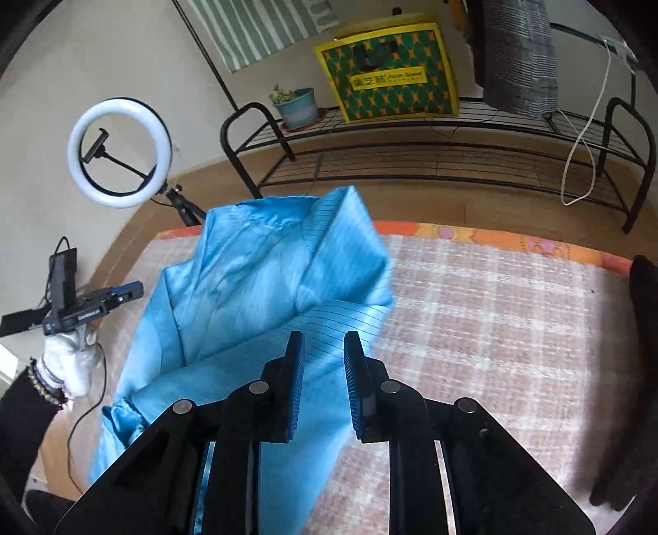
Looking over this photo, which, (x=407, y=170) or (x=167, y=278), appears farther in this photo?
(x=407, y=170)

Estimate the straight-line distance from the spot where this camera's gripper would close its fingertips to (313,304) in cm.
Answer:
9.0

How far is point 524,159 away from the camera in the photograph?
25.80 inches

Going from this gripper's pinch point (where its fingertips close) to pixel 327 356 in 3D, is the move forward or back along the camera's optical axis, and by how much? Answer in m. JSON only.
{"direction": "forward", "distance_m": 0.034}

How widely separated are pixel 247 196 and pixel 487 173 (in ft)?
3.435

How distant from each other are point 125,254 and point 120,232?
2.486ft

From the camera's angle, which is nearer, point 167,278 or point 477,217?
point 167,278

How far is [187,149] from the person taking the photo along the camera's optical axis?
5.698 ft

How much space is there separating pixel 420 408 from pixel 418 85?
0.698 meters

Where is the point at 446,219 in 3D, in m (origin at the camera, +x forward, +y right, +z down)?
(0.672, 0.355, -0.157)

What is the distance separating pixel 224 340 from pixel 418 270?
0.192 meters

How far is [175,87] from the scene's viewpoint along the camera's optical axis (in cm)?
120.5

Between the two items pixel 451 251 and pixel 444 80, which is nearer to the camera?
pixel 451 251

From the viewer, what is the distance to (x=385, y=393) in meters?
0.074

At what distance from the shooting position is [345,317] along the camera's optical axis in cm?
17.9

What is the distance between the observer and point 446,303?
0.188 metres

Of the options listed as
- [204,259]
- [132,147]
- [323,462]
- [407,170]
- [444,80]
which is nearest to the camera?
[323,462]

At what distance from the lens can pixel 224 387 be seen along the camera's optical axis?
0.170 metres

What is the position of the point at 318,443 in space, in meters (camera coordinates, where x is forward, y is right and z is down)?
(0.141, -0.005, 0.112)

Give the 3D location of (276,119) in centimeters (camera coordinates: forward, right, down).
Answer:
(109.8, -24.5, -77.9)

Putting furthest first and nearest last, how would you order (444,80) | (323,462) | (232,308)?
(444,80)
(232,308)
(323,462)

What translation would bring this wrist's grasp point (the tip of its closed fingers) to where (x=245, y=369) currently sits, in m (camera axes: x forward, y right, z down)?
(0.046, -0.061, 0.035)

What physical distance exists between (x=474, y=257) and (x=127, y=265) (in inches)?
76.56

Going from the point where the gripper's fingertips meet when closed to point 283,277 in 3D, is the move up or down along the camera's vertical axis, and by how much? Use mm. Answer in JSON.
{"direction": "up", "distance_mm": 33}

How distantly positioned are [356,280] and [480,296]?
0.105 m

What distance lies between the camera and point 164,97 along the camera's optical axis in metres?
1.291

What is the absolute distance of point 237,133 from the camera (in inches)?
55.49
